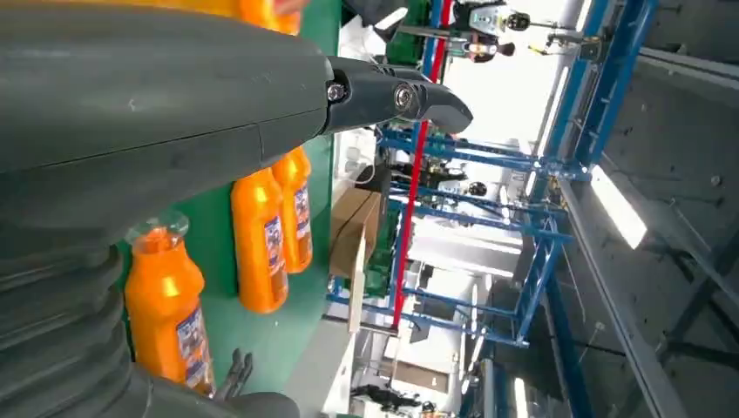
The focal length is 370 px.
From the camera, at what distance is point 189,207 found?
1.570ft

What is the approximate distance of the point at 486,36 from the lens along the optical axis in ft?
12.658

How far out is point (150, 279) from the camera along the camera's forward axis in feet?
1.131
